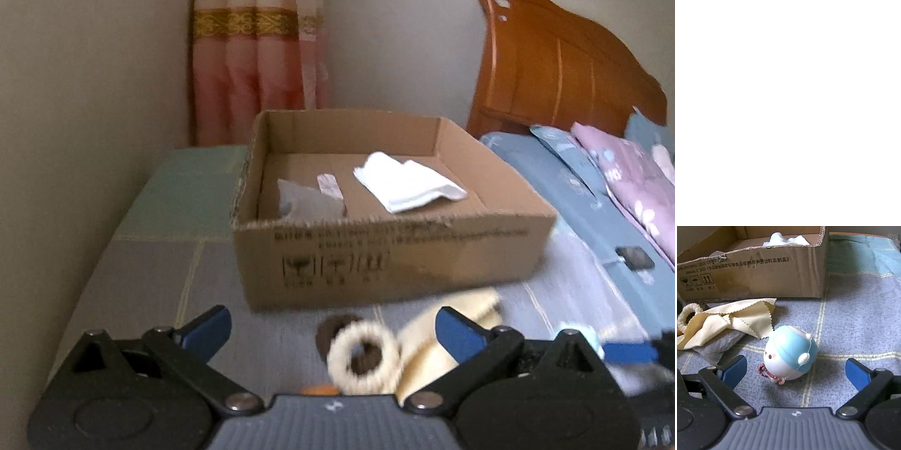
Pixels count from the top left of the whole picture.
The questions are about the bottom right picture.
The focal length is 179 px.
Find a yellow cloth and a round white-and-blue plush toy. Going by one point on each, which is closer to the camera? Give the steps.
Yellow cloth: at (726, 321), depth ≈ 19.8 cm
Round white-and-blue plush toy: at (790, 353), depth ≈ 12.7 cm
Depths: 12.7 < 19.8
Answer: round white-and-blue plush toy
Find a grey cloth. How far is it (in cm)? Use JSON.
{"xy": [718, 347], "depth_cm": 18.2}
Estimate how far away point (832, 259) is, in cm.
31.3
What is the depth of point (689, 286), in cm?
25.1
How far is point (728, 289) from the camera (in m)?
0.245
